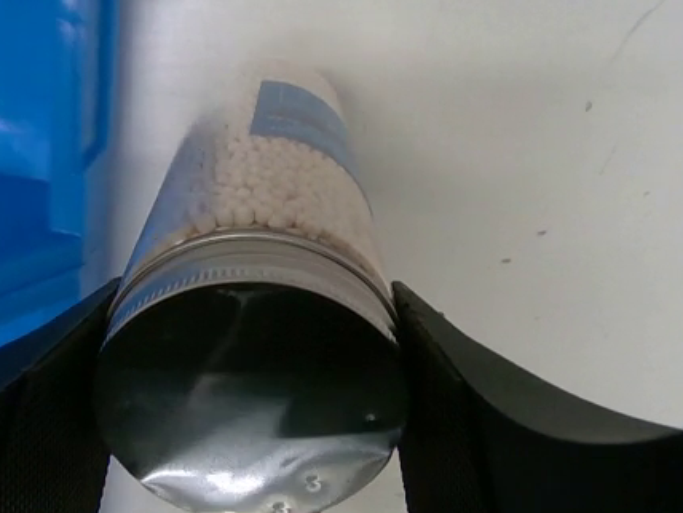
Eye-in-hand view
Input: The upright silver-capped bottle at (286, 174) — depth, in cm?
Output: 13.6
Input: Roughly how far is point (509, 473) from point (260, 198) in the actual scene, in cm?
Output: 7.4
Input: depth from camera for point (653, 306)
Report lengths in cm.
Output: 34.6
